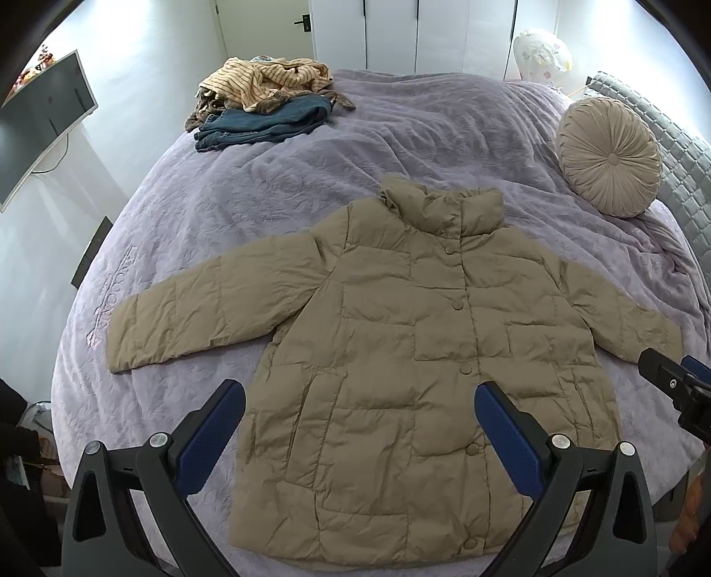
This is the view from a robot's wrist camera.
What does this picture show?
A robot gripper's view of a bedroom, with a khaki padded jacket laid out on a bed with a pale purple cover, a pile of clothes and a round cushion behind it, and a screen on the wall to the left.
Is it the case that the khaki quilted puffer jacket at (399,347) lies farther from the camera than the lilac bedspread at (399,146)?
no
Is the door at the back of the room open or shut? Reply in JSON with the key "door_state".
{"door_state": "shut"}
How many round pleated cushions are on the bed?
Just one
